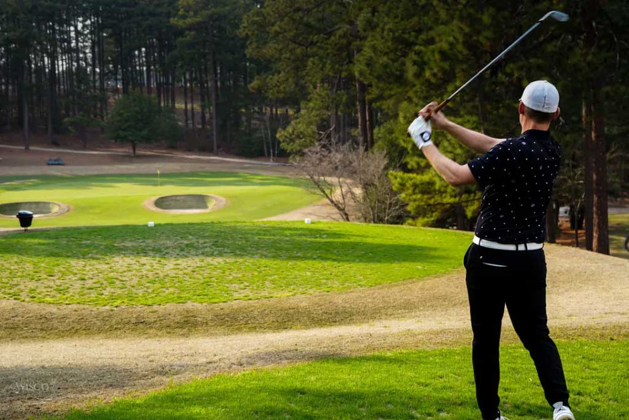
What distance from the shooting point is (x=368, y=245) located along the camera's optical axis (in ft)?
62.4

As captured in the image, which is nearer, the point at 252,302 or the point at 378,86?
the point at 252,302

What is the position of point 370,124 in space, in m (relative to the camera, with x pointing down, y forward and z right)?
(-5.43, 43.00, 3.54)

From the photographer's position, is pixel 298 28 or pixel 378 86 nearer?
pixel 378 86

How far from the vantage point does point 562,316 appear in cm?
1070

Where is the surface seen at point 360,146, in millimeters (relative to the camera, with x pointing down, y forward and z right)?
(-2717, 29031, 1991)

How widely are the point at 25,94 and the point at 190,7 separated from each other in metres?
18.6

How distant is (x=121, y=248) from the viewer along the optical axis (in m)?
17.6

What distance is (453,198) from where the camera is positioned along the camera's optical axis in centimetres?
2639

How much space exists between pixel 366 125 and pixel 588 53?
19.2 metres

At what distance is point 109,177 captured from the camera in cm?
5081

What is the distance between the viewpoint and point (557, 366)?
4184 mm

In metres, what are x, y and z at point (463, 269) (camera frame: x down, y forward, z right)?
(1.36, 15.61, 3.44)

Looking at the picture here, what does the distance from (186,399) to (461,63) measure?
1853cm

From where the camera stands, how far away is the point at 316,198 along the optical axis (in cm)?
3744

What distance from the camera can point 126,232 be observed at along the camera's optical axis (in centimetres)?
2031

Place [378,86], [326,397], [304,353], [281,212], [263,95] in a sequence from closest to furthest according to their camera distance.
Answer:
[326,397]
[304,353]
[378,86]
[281,212]
[263,95]

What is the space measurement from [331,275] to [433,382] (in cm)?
932

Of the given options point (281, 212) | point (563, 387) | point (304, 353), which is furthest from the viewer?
point (281, 212)

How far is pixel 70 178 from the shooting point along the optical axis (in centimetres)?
4953

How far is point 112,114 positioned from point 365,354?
205 feet

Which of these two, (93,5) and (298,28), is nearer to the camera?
(298,28)

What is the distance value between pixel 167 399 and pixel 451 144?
18665 mm
